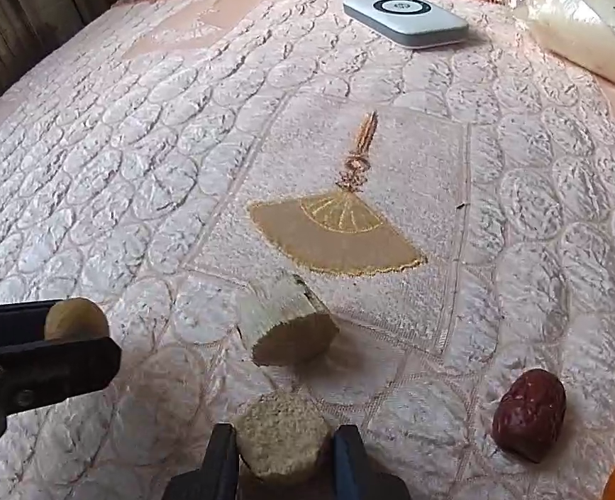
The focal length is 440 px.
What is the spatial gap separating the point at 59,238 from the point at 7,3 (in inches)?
21.19

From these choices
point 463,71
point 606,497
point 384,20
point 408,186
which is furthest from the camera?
point 384,20

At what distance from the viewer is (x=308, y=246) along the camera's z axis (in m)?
0.172

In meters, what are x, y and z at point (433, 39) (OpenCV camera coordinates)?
(0.086, -0.146, 0.265)

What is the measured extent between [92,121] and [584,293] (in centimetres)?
30.6

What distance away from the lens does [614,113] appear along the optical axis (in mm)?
214

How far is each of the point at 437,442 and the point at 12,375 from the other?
0.399ft

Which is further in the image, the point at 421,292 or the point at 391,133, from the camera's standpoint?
the point at 391,133

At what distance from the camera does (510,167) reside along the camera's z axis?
19.0 centimetres

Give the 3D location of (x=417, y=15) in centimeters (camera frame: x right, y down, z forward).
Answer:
(7.9, -17.0, 27.6)

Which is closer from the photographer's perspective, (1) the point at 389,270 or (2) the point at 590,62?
(1) the point at 389,270

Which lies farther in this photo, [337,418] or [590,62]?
[590,62]

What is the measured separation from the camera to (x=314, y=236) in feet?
0.576

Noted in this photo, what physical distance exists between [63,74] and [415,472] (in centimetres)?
44.5

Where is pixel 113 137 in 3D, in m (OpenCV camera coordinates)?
(-0.121, -0.076, 0.254)

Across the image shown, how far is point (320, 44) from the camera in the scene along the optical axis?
29.1 centimetres

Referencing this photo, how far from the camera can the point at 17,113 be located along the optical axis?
1.082 ft

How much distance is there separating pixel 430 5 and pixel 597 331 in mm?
266

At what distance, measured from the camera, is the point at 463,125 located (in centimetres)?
21.4

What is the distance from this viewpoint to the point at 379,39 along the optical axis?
0.290 meters

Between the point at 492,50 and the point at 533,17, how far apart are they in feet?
0.136

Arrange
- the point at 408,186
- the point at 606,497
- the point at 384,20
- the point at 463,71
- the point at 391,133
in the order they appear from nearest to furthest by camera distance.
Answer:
the point at 606,497 < the point at 408,186 < the point at 391,133 < the point at 463,71 < the point at 384,20

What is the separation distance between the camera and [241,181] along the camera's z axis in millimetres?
204
